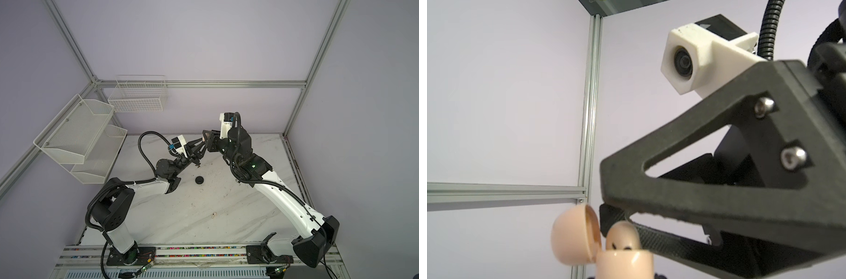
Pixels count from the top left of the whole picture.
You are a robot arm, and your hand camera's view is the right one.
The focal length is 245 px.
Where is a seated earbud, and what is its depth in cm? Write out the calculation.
Pixel: (621, 238)
Edges: (606, 235), (639, 234)
Apparent size = sqrt((639 - 606)**2 + (235 - 234)**2) = 33 px
True size ~ 1.2 cm
Depth = focal length * true size / apparent size = 245 * 1.2 / 33 = 8.9 cm
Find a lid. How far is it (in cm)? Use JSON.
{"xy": [571, 235], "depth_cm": 9.0}
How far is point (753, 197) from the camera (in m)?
0.076
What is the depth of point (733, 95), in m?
0.096
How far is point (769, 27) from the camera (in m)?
0.164
